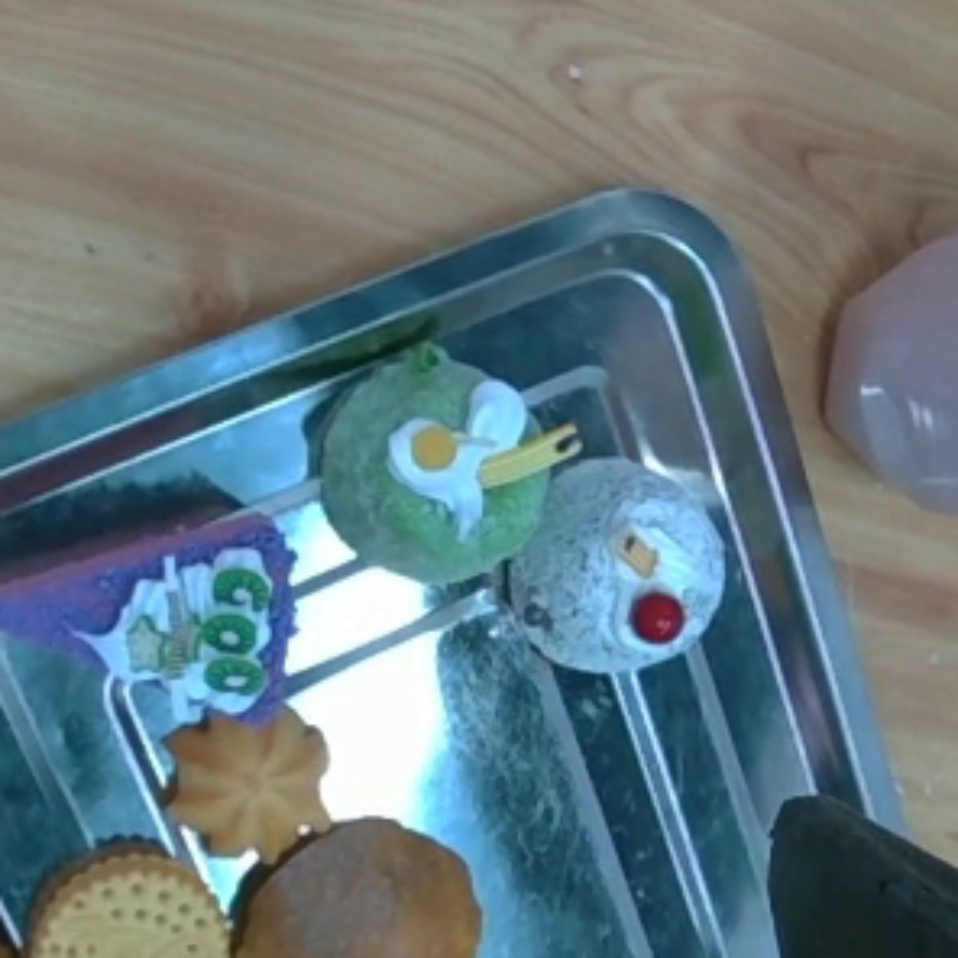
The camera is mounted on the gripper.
In this photo, the way the purple cake near <166, 606> must go, left or right, to reach the green cake near <432, 435> is right.
Toward the purple cake near <166, 606>, the green cake near <432, 435> must move in the image in this vertical direction: down.
